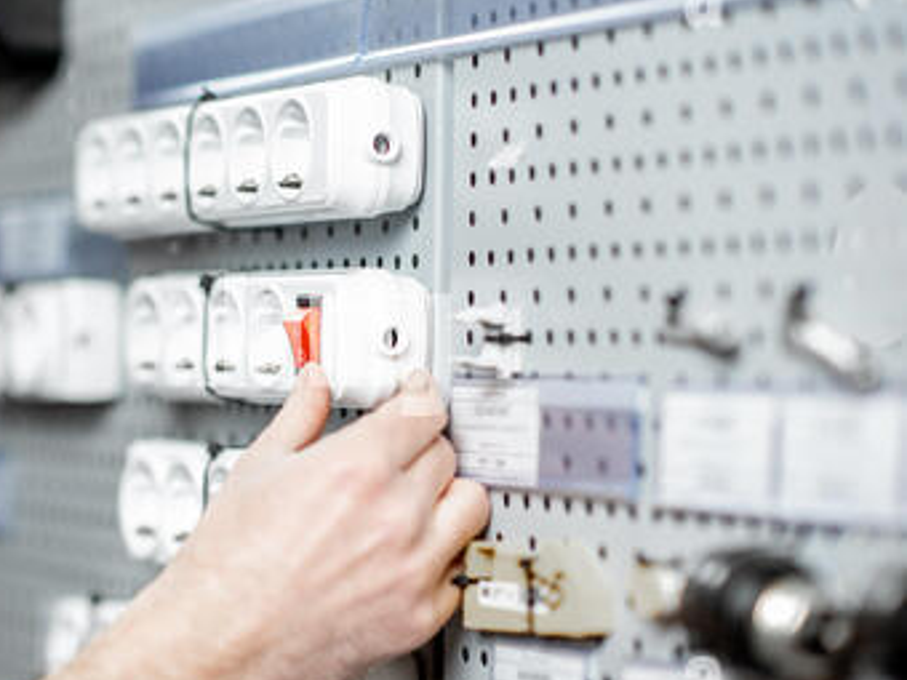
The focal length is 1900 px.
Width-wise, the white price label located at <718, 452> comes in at 0.052 m.
